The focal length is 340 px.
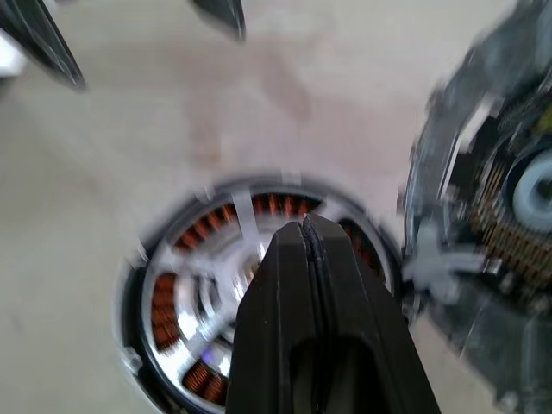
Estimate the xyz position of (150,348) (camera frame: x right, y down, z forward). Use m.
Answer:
(-0.040, 0.046, 0.111)

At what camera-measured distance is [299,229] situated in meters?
0.092

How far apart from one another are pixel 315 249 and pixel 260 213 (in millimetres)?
52

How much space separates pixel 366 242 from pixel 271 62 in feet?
0.557

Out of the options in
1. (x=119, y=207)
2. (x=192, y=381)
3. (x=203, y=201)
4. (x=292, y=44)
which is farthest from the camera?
(x=292, y=44)

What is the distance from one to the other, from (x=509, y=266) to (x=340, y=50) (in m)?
0.212

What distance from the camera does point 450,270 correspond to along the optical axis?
0.097 metres

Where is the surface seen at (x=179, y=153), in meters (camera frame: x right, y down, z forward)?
(-0.050, -0.029, 0.186)

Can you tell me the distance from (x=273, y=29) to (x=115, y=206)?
7.52 inches

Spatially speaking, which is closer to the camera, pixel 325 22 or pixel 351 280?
pixel 351 280

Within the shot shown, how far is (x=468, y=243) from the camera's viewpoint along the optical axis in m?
0.095

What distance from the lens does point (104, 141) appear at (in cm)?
19.2

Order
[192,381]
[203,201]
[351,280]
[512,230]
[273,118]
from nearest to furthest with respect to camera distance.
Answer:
[351,280] → [512,230] → [192,381] → [203,201] → [273,118]

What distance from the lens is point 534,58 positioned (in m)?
0.087

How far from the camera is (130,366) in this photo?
0.111 m

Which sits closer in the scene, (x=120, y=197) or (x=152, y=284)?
(x=152, y=284)

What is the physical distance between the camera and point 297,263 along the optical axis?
70 millimetres

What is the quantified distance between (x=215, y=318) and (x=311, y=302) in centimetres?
5.7

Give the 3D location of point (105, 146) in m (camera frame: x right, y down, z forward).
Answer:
(-0.093, -0.034, 0.190)

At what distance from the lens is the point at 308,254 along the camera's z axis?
76 millimetres

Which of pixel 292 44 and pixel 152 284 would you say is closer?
pixel 152 284

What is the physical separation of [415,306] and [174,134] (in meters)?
0.153

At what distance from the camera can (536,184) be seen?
84mm
